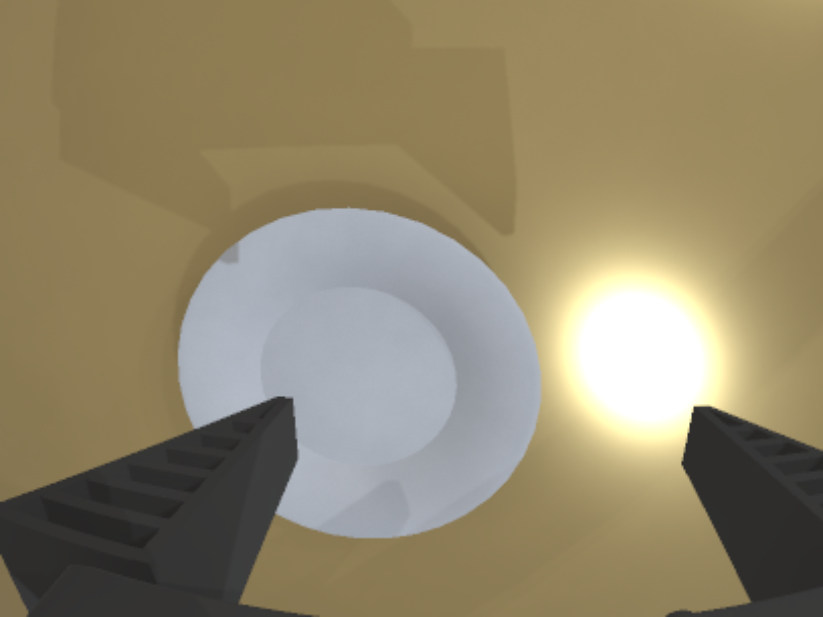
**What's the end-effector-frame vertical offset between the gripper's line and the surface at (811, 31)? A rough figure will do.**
up 126 mm

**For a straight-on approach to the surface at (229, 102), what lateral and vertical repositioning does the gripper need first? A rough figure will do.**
left 96 mm, up 89 mm

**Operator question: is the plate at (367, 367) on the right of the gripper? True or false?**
false

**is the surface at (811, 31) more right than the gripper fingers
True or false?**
true

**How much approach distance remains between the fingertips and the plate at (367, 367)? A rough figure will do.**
around 82 mm

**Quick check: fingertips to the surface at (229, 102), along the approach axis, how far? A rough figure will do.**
around 80 mm

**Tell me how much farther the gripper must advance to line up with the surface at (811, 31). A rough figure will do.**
around 87 mm

